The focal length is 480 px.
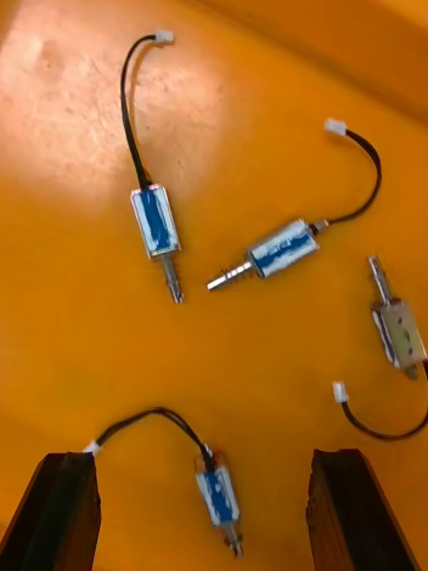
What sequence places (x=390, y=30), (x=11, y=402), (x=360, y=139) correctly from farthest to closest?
(x=11, y=402) > (x=360, y=139) > (x=390, y=30)

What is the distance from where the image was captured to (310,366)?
9.35 inches

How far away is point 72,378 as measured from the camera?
235mm

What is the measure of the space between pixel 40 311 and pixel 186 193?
0.293ft

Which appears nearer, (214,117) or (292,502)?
(214,117)

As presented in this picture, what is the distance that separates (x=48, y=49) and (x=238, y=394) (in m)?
0.18

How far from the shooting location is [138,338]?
232 mm

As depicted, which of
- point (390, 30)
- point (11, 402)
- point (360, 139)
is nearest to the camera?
point (390, 30)

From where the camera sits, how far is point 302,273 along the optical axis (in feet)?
0.75

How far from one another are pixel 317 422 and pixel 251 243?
0.311 ft

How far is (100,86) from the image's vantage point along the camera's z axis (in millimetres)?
210

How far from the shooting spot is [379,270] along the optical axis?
22.2 cm

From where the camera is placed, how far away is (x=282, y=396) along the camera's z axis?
0.24 m

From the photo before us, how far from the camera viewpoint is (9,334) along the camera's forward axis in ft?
0.75

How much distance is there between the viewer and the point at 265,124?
216 millimetres

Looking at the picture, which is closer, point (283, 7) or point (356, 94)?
point (283, 7)

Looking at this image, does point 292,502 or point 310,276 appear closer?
point 310,276

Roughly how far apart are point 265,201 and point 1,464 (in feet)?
0.60

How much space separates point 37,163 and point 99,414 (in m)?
0.12

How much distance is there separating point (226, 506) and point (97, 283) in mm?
121

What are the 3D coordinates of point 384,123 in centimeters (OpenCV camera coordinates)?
(8.0, -7.6, 21.8)

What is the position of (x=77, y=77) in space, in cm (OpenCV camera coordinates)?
(-6.3, -9.5, 20.9)

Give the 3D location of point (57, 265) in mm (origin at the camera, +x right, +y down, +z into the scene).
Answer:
(-74, -10, 225)
